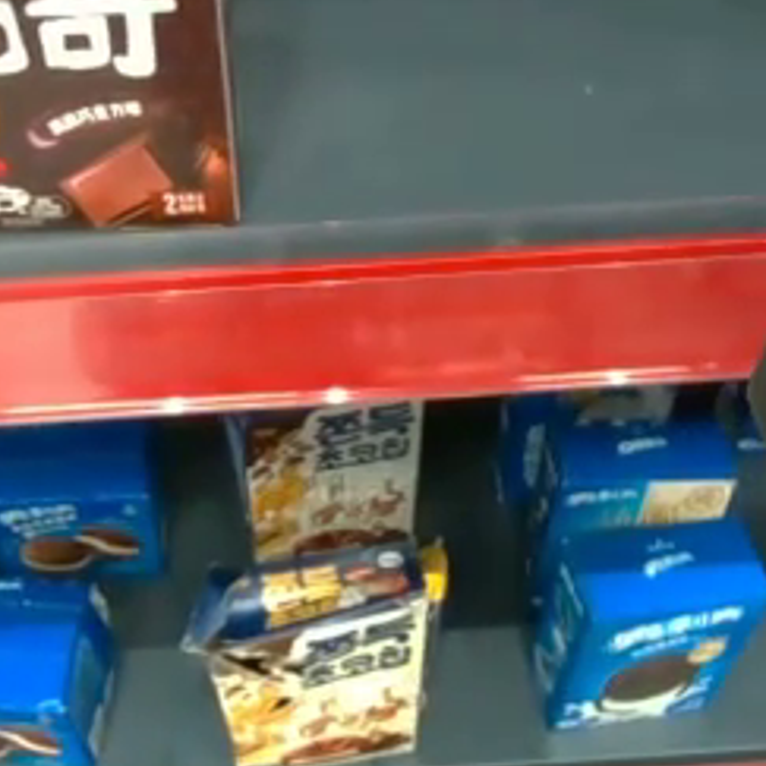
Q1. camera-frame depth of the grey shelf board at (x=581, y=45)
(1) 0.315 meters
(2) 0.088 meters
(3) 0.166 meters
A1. (1)

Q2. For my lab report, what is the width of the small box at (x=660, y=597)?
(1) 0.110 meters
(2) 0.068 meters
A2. (1)

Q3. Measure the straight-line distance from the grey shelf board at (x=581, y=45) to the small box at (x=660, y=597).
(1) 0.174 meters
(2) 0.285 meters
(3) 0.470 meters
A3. (2)

